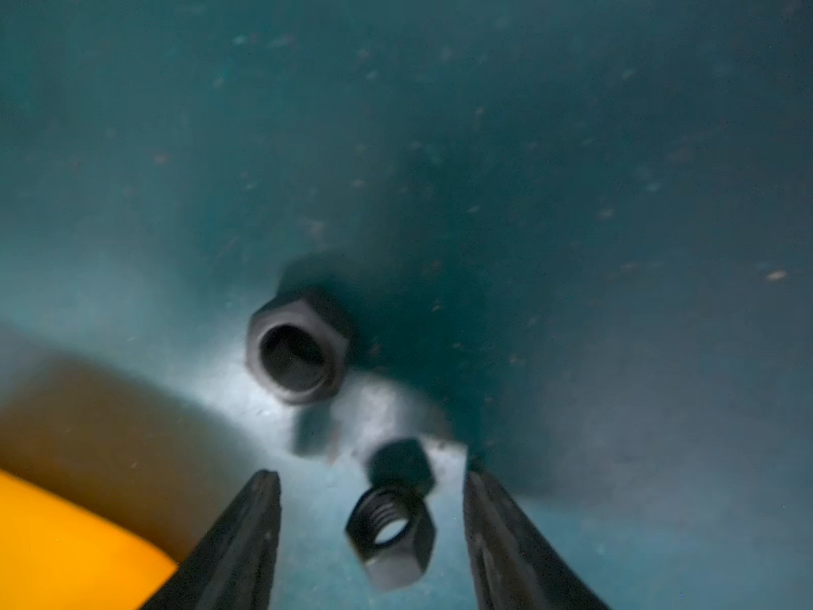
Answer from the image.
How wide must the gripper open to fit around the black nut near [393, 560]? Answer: 2.2 centimetres
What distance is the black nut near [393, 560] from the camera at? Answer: 8.7 centimetres
